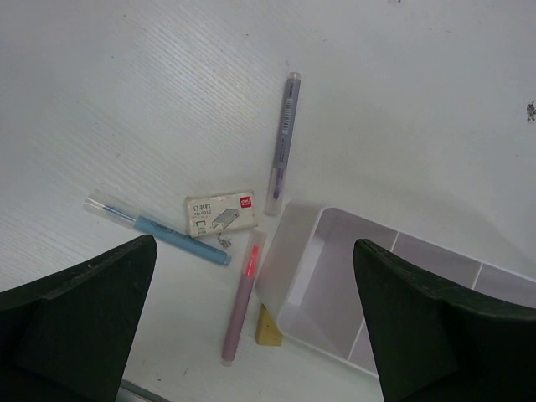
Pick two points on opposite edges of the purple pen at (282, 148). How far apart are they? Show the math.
Actual size ≈ 12.0 cm
Endpoints: (272, 215), (294, 72)
Size in the image = √((294 - 272)² + (215 - 72)²) = 145 px
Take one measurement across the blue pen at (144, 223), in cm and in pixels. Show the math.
Actual size ≈ 11.8 cm
Endpoints: (87, 198), (229, 260)
Size in the image = √((229 - 87)² + (260 - 198)²) = 155 px
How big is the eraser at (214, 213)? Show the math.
Actual size ≈ 5.1 cm
Endpoints: (188, 217), (254, 209)
Size in the image = √((254 - 188)² + (217 - 209)²) = 66 px
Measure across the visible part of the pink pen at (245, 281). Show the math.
Actual size ≈ 11.9 cm
Endpoints: (226, 364), (258, 231)
Size in the image = √((258 - 226)² + (364 - 231)²) = 137 px
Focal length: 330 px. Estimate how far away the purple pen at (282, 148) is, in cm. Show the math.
Distance from the camera = focal length × actual size / size in the image = 330 × 12.0 / 145 = 27.3 cm
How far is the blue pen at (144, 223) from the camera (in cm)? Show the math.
Distance from the camera = focal length × actual size / size in the image = 330 × 11.8 / 155 = 25.1 cm
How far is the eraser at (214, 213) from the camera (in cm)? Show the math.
Distance from the camera = focal length × actual size / size in the image = 330 × 5.1 / 66 = 25.5 cm
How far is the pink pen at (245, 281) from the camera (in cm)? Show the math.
Distance from the camera = focal length × actual size / size in the image = 330 × 11.9 / 137 = 28.7 cm
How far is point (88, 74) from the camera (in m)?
0.236
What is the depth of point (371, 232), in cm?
22.7
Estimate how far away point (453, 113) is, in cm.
32.4
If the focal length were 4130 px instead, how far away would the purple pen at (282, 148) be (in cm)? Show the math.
Distance from the camera = focal length × actual size / size in the image = 4130 × 12.0 / 145 = 341.8 cm
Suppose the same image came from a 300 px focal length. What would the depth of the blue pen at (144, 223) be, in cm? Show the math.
Distance from the camera = focal length × actual size / size in the image = 300 × 11.8 / 155 = 22.8 cm
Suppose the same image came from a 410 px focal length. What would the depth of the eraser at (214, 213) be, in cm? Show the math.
Distance from the camera = focal length × actual size / size in the image = 410 × 5.1 / 66 = 31.7 cm
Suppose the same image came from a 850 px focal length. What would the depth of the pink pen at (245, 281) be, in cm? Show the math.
Distance from the camera = focal length × actual size / size in the image = 850 × 11.9 / 137 = 73.8 cm
